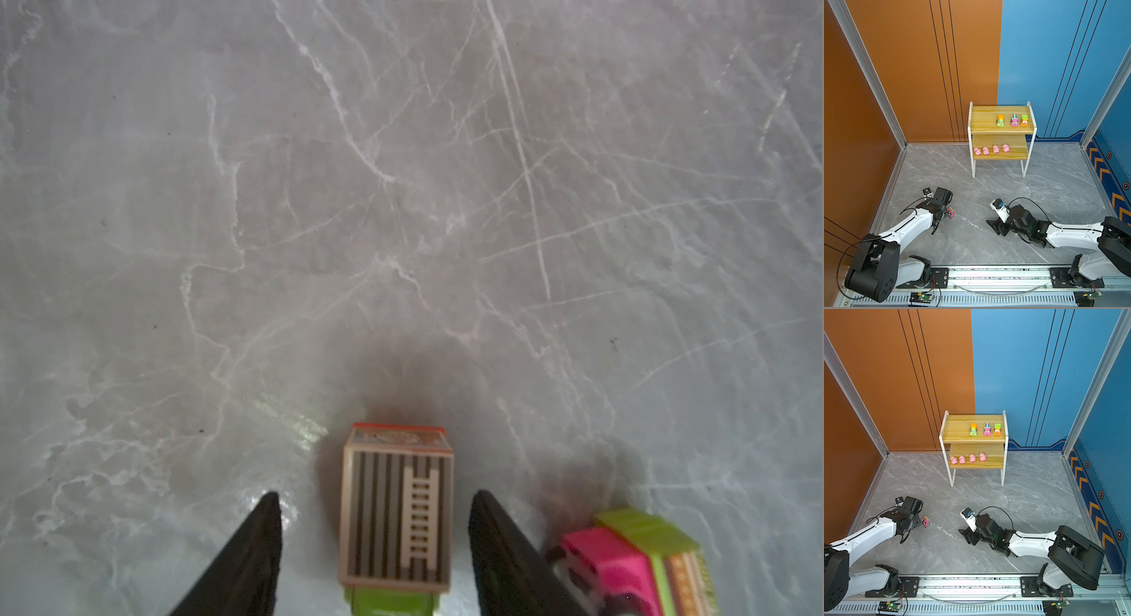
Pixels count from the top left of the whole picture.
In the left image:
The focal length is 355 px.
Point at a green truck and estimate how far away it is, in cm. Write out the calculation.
Location: (396, 514)
Opposite edges: (340, 521), (452, 524)
Apparent size = √((452 - 340)² + (524 - 521)²) = 112 px
True size ≈ 2.6 cm
Depth = focal length · true size / apparent size = 355 · 2.6 / 112 = 8.2 cm
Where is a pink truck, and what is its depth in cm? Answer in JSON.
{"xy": [635, 570], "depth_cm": 8.8}
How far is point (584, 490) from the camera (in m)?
0.11
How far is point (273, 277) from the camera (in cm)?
12.6
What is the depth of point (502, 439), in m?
0.12
